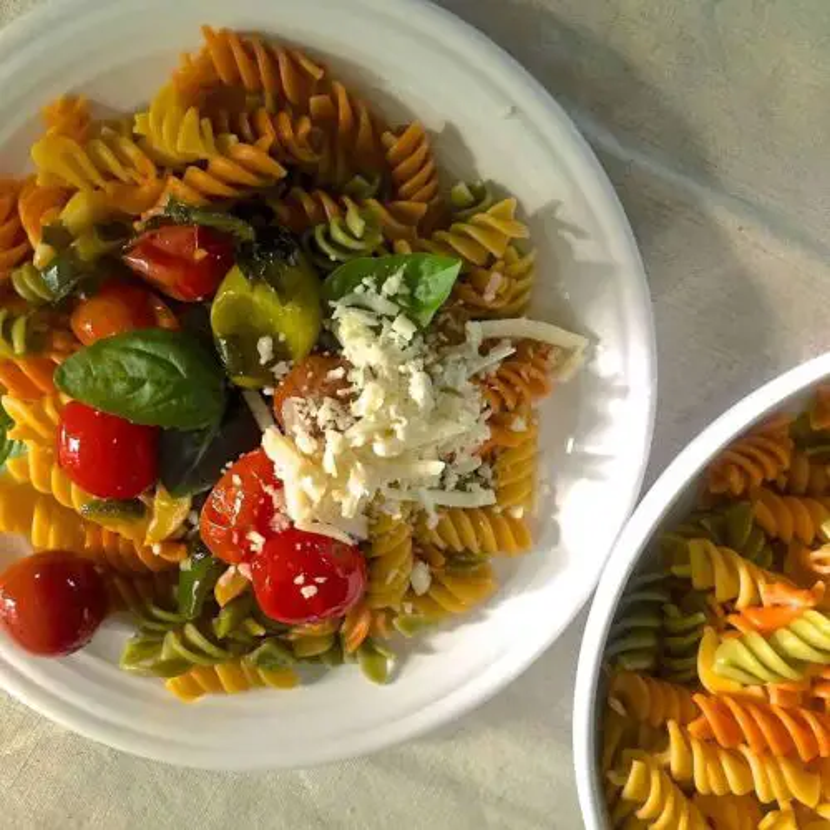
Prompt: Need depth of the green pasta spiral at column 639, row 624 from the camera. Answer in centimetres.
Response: Approx. 43.2 cm.

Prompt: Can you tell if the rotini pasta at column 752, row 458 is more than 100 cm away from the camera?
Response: No.

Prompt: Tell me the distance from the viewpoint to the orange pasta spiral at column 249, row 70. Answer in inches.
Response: Approx. 16.4 in.

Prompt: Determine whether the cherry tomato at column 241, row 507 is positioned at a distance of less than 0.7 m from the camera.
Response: Yes.

